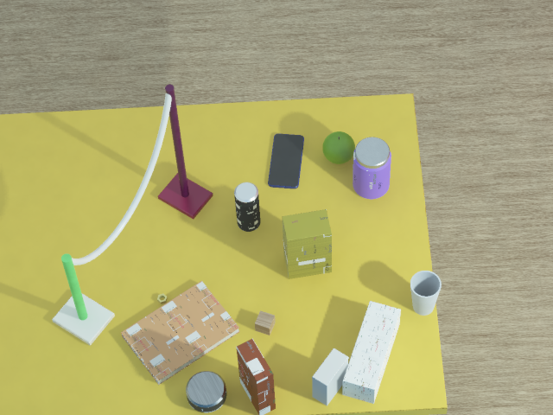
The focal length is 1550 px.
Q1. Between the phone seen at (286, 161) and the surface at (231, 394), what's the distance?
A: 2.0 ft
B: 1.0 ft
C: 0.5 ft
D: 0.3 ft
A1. A

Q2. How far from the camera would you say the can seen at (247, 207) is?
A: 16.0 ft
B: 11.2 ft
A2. B

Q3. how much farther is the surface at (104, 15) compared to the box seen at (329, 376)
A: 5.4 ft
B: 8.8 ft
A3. A

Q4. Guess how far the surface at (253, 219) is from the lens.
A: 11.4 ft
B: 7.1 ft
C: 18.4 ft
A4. A

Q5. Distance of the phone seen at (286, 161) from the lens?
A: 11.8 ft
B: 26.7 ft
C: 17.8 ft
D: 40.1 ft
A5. A

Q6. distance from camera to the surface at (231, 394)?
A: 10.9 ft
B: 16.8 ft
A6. A

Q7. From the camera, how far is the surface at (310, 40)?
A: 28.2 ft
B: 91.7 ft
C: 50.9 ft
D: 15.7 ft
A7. D

